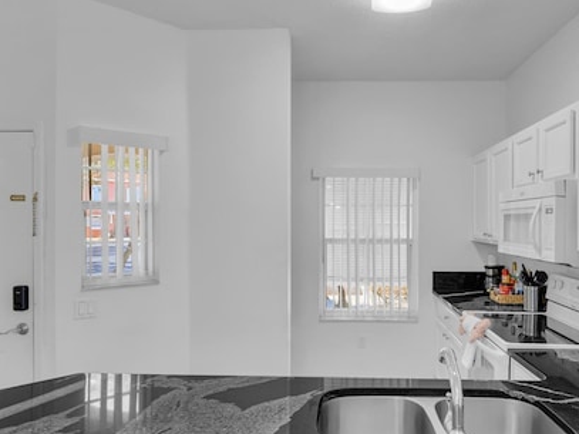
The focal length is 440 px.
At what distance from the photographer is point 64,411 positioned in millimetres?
1356

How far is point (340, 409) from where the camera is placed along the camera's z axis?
58.0 inches

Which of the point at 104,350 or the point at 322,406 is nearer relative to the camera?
the point at 322,406

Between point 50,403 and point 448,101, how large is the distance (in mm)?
3709

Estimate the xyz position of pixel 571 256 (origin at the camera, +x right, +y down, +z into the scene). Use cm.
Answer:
(136, 19, 198)

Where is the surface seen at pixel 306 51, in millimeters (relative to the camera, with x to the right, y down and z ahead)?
(144, -1252, 3409)

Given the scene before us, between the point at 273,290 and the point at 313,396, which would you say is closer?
the point at 313,396

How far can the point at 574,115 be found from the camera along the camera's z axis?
2.01 metres

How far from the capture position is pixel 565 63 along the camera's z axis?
8.99 feet

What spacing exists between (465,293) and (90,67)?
321cm

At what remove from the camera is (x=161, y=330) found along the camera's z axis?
298 cm

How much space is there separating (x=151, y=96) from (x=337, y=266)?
2.10 m

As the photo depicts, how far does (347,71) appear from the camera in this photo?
379 cm

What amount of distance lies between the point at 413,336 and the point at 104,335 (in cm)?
252

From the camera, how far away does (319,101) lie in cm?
410

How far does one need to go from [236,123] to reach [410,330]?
2361mm

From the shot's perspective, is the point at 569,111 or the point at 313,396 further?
the point at 569,111

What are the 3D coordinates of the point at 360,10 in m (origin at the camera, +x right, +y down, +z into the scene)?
(0.45, -1.26, 2.72)

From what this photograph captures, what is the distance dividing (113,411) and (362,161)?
3.13m

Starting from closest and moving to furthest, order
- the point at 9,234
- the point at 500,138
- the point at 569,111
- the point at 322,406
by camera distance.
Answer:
the point at 322,406 < the point at 569,111 < the point at 9,234 < the point at 500,138

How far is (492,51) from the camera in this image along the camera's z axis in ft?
10.6

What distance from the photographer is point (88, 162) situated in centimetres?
283

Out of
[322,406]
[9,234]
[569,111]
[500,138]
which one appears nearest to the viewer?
[322,406]
